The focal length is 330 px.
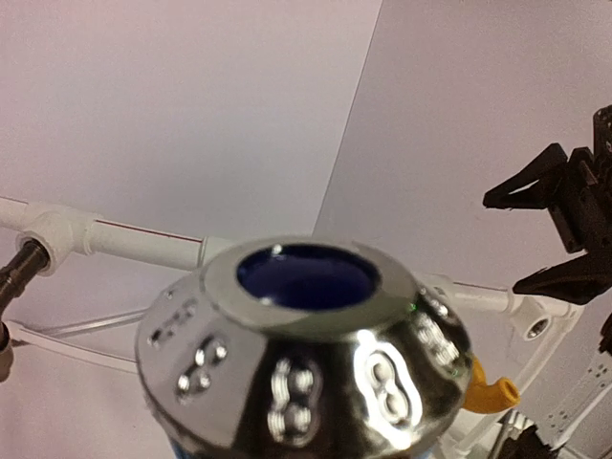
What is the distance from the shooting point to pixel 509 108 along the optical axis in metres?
0.569

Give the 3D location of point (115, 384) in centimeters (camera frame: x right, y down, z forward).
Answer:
(-32.8, 28.8, 47.1)

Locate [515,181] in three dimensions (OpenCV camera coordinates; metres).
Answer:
(0.172, -0.034, 0.217)

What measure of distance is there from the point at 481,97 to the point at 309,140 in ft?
1.438

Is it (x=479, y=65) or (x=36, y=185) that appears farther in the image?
(x=479, y=65)

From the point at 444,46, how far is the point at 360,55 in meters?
0.238

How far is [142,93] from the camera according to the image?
494mm

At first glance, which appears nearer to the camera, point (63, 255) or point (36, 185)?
point (63, 255)

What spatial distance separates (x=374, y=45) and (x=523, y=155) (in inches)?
19.08

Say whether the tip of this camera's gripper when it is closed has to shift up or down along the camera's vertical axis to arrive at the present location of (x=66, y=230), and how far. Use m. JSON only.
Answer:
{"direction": "up", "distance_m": 0.047}

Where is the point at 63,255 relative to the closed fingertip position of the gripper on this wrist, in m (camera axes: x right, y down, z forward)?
(-0.167, -0.029, 0.096)

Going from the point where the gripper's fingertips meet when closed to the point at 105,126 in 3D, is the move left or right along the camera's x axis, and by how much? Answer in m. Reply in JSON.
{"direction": "left", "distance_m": 0.330}

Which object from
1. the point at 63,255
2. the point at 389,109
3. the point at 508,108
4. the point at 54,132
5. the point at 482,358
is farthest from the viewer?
the point at 389,109

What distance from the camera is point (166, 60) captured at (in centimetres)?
49.5

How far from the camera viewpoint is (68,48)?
0.370 m

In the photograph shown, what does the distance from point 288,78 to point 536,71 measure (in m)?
0.557

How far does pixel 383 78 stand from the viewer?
778 mm

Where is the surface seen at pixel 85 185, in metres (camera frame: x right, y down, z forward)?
(-0.377, -0.068, 0.491)

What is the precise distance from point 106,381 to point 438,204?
789 mm

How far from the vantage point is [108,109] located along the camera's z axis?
1.527 feet

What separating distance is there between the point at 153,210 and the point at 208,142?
17.8 cm

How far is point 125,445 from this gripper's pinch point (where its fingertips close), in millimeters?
487

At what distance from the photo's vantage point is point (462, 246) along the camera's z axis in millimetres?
681

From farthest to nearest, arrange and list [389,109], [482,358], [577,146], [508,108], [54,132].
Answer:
[389,109]
[482,358]
[508,108]
[577,146]
[54,132]

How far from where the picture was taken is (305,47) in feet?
2.218

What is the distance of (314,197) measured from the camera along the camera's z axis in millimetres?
932

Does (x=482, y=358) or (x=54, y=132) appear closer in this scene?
(x=54, y=132)
